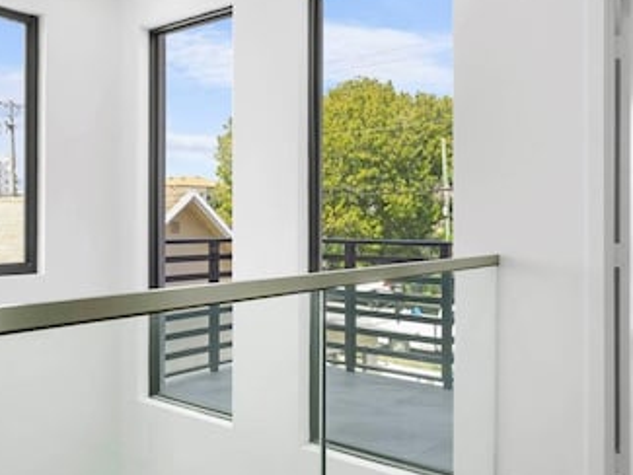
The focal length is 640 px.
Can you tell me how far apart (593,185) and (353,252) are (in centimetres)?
133

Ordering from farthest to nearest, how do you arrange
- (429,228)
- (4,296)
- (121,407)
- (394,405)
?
(4,296)
(429,228)
(394,405)
(121,407)

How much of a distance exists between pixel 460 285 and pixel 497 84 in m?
0.85

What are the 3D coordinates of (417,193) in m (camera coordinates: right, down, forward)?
(0.49, -0.21, 3.09)

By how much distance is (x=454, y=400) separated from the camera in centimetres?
236

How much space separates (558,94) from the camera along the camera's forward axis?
2.38 meters

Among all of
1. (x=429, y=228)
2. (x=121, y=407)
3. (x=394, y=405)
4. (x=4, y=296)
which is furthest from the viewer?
(x=4, y=296)

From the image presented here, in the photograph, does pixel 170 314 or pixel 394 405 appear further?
pixel 394 405

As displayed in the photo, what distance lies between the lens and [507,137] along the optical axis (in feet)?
8.29

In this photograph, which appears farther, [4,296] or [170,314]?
[4,296]

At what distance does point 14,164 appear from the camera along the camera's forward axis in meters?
3.96

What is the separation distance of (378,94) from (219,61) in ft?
4.09

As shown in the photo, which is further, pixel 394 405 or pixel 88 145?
pixel 88 145

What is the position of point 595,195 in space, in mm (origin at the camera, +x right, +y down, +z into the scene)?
(1014, -153, 2304)

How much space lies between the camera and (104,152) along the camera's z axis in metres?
4.27

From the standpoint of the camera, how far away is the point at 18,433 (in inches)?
45.4

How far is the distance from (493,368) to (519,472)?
0.40 metres

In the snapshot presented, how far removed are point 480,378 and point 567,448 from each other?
0.40 metres

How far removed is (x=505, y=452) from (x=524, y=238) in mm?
847

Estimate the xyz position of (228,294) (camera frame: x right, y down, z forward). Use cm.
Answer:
(-19, 13, 142)

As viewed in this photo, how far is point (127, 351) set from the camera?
1335 millimetres

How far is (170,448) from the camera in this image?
145cm

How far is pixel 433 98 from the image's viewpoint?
3.01 meters
